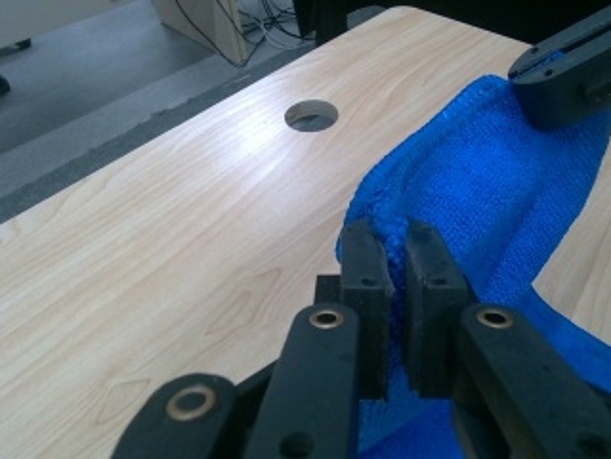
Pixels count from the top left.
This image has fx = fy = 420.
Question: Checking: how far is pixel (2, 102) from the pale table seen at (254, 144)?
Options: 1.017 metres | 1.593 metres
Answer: 1.593 metres

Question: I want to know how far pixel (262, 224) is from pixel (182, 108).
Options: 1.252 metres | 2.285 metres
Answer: 1.252 metres

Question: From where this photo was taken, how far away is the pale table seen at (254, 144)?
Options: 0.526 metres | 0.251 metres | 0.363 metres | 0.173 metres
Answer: 0.363 metres

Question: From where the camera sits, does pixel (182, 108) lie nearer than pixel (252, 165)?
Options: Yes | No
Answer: No

